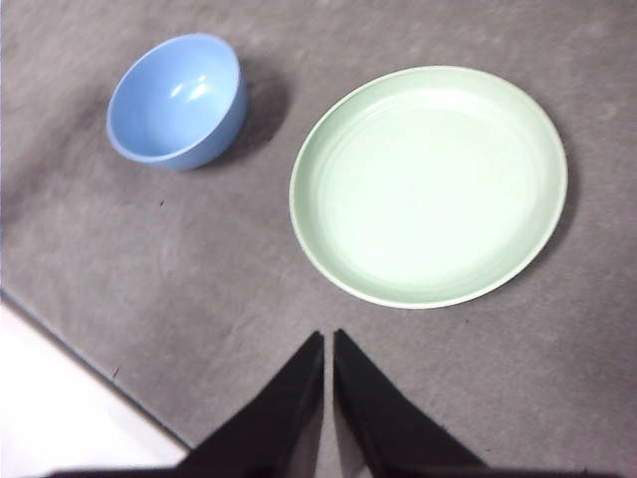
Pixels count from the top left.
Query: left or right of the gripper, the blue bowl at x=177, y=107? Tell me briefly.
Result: Left!
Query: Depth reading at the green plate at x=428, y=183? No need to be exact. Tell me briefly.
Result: Around 358 mm.
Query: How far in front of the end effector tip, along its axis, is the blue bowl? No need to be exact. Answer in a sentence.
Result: It's 375 mm.
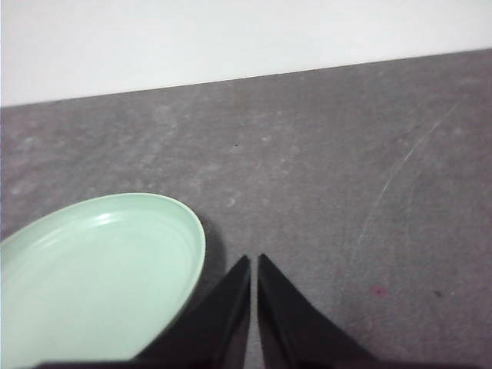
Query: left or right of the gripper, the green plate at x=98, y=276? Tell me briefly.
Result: Left!
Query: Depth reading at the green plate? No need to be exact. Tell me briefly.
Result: Around 297 mm.
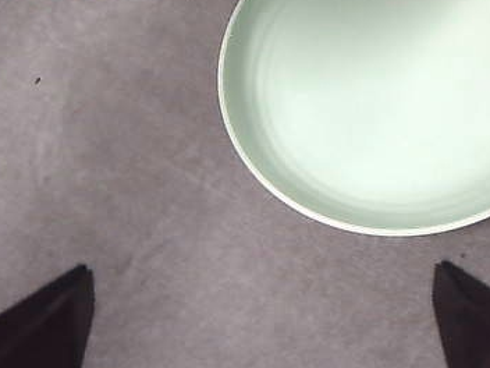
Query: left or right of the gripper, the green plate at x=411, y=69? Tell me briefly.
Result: Right!
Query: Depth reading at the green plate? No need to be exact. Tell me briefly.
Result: Around 353 mm.
